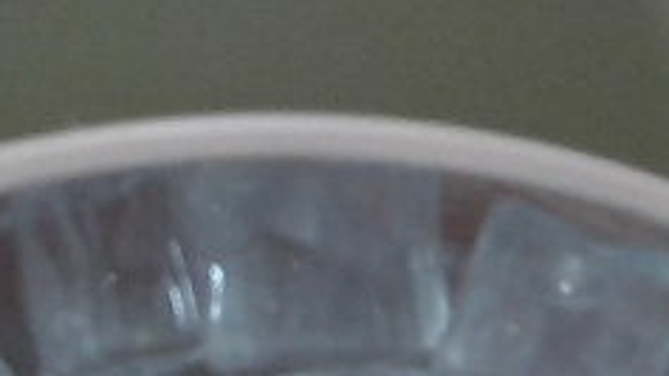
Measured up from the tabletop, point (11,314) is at four centimetres.
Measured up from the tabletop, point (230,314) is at five centimetres.
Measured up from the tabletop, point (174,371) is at five centimetres.
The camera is twenty-one centimetres above the tabletop.
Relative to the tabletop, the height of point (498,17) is zero centimetres.
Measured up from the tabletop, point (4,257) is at four centimetres.
